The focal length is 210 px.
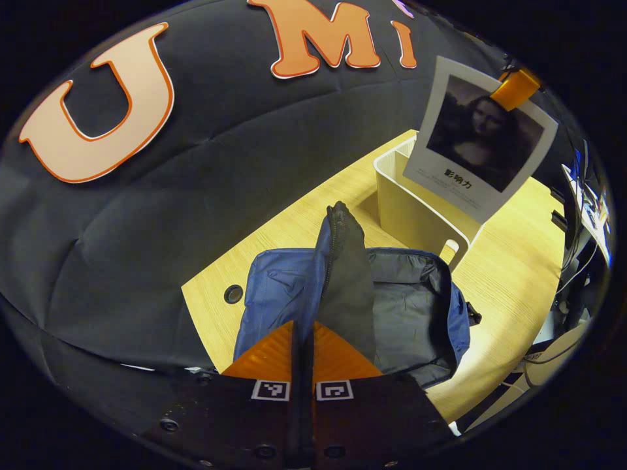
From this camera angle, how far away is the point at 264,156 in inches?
16.71

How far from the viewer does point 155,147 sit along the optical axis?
0.25m

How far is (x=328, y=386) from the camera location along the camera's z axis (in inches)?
2.48

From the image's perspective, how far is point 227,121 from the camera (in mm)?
304

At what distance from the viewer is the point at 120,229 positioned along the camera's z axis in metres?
0.29

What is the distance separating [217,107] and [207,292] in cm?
50.1

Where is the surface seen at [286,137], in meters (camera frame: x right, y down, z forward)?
(-0.057, -0.250, 0.421)

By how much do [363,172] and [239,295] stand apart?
557 millimetres

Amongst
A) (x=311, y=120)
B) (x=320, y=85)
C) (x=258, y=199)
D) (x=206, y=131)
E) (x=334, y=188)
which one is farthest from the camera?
(x=334, y=188)

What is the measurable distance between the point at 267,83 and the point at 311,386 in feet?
1.50

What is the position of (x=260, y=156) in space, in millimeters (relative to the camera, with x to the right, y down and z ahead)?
(-113, -195, 418)

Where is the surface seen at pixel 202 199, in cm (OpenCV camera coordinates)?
(-23.6, -8.8, 39.5)

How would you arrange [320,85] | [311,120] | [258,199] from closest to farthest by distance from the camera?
1. [320,85]
2. [311,120]
3. [258,199]

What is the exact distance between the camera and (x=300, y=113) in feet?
1.29

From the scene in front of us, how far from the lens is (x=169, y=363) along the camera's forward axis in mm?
381

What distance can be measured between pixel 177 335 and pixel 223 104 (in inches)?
26.15

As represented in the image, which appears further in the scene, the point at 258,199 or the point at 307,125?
the point at 258,199

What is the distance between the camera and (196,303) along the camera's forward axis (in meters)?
0.47

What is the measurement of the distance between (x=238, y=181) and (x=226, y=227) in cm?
14.7

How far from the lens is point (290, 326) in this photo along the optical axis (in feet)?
0.42

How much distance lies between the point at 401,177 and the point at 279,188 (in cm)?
30.6

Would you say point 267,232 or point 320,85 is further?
point 267,232

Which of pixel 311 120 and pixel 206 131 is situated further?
pixel 311 120
